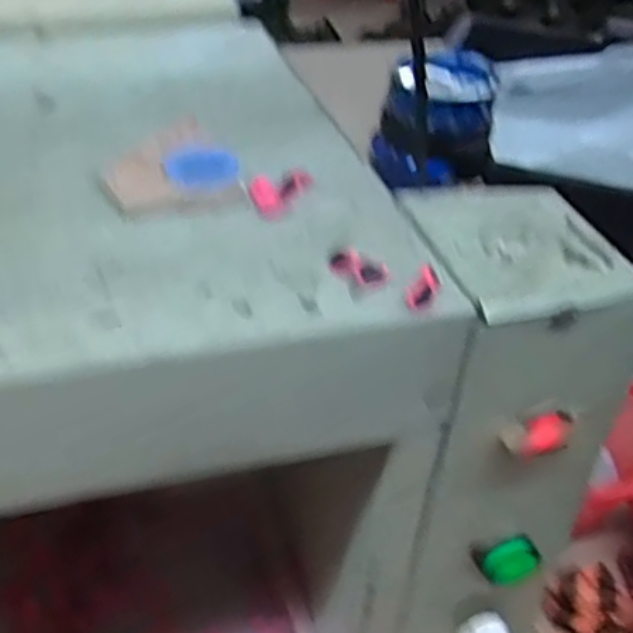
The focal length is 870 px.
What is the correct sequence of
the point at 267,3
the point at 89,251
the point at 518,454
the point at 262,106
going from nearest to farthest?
the point at 89,251 → the point at 518,454 → the point at 262,106 → the point at 267,3

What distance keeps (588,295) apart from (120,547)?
32.1 cm

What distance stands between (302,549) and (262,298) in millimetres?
260

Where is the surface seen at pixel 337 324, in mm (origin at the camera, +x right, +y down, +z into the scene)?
(7, 3, 306)

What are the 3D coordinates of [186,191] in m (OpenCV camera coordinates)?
(-0.053, -0.051, 0.350)

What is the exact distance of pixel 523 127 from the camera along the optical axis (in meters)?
1.08

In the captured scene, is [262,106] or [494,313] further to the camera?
[262,106]

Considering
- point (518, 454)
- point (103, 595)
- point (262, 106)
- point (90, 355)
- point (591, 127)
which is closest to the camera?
point (90, 355)

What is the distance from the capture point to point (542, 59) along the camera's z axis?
3.622ft

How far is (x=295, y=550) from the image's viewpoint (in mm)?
526

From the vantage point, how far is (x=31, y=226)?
0.33 m

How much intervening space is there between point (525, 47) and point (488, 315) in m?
0.88

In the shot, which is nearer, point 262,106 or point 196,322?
point 196,322

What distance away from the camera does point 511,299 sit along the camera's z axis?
1.092 ft

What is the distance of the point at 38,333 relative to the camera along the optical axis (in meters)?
0.29

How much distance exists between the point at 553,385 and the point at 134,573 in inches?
11.22

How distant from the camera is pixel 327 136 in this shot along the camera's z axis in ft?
1.34

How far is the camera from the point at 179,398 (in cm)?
28.9

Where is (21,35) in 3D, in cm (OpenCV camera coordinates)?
(-17.0, -16.2, 48.9)

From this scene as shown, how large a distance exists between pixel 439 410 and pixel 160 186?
144 mm

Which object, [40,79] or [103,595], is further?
[103,595]

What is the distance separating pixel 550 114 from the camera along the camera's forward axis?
43.30 inches

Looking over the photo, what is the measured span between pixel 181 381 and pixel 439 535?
6.57 inches
